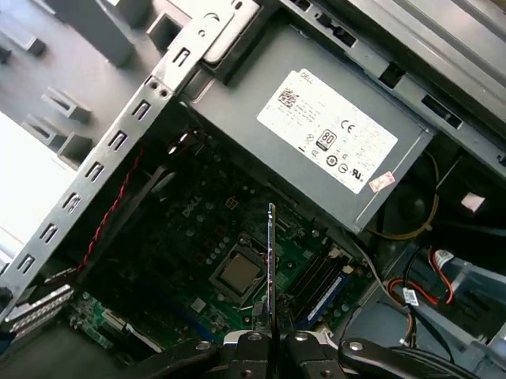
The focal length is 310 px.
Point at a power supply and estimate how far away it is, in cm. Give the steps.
Position in the image: (340, 141)
Endpoints: (243, 64), (394, 186)
Apparent span = sqrt((394 - 243)^2 + (186 - 64)^2) = 194 px
Actual span ≈ 11.8 cm
Distance from the camera = focal length * actual span / apparent span = 310 * 11.8 / 194 = 18.9 cm
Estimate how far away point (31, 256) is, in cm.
17.7
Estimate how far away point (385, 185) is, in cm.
19.1
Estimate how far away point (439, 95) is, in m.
0.180
